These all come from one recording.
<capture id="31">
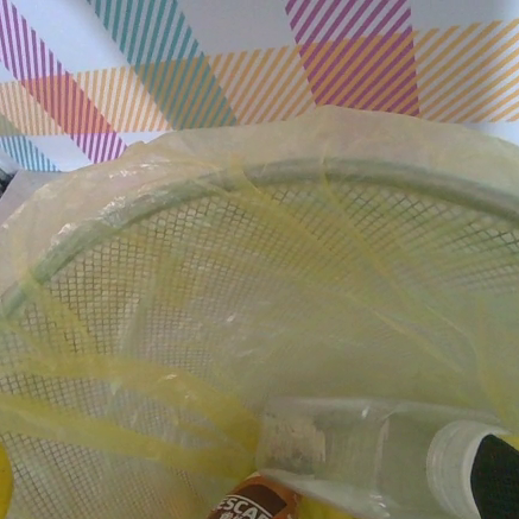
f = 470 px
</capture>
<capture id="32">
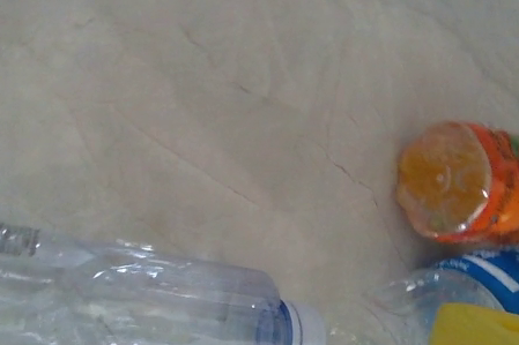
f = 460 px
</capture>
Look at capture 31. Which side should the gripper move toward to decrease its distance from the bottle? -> Right
